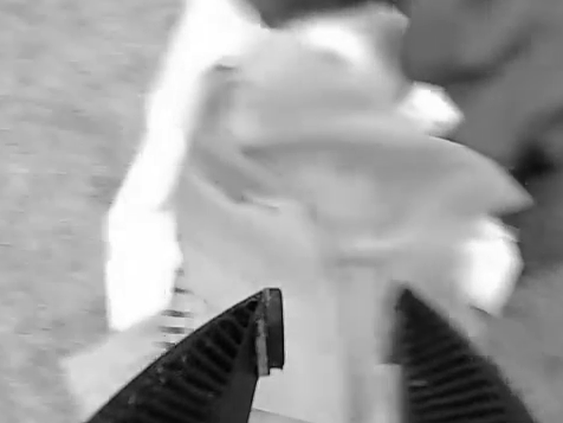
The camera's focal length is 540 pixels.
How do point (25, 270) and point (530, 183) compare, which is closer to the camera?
point (530, 183)
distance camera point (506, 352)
about 8.4 inches
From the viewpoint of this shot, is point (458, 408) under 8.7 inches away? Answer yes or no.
yes
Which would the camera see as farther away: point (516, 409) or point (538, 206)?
point (538, 206)
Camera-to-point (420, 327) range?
about 4.4 inches
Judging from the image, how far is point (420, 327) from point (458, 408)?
about 1.0 inches
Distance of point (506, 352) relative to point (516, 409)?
about 5.5 inches
